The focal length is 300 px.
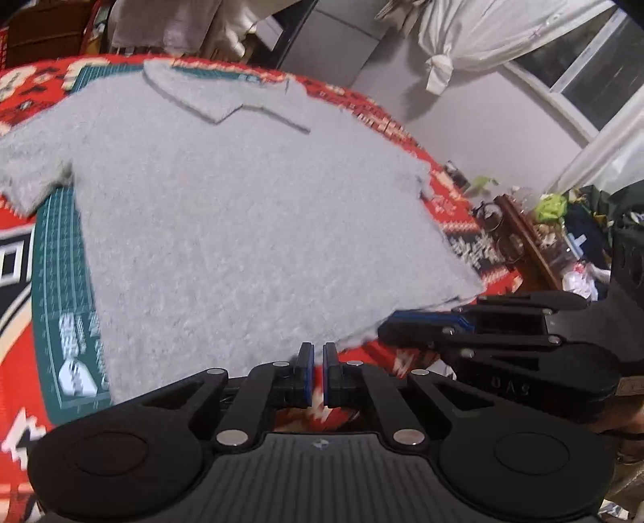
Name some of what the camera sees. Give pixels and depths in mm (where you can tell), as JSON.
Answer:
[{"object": "green cutting mat", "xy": [56, 257]}, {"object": "grey short-sleeved polo shirt", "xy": [250, 225], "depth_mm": 219}]

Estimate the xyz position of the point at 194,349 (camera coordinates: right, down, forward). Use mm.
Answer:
(-69, 38, 150)

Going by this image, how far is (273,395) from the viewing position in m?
0.088

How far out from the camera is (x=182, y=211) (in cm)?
19.5

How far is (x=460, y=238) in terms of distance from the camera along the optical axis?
406 mm

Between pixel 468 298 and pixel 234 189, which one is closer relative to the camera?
pixel 234 189

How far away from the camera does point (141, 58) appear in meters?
0.308

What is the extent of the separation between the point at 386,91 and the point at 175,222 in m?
1.779

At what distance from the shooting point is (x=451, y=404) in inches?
2.84

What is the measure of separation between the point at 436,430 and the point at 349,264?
187mm

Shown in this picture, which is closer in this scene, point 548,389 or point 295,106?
point 548,389

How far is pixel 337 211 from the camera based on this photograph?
283mm

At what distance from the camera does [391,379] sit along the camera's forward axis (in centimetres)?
9.5

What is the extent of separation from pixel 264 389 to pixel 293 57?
173.4 centimetres

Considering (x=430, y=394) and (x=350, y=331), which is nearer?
(x=430, y=394)

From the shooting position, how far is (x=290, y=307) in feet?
0.644

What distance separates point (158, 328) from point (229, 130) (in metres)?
0.229

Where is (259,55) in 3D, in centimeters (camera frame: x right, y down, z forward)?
(-35.0, -126.1, 130.4)
